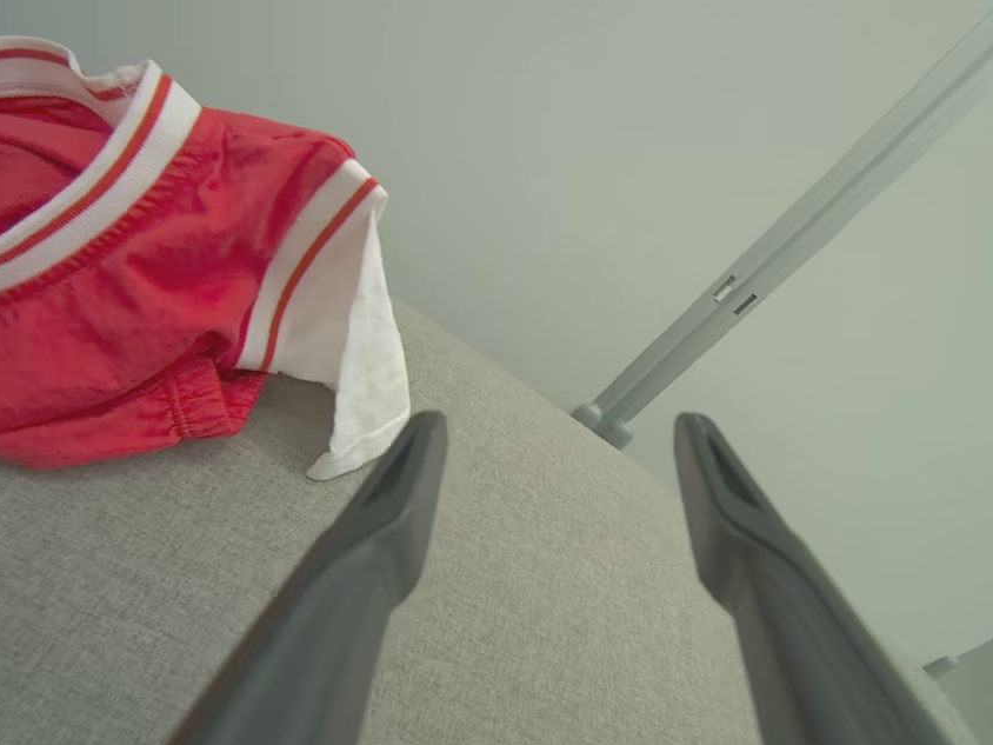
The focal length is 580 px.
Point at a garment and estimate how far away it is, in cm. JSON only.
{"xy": [84, 248], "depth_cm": 16.7}
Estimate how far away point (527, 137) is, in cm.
59.5
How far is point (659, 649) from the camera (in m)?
0.313
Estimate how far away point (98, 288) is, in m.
0.171
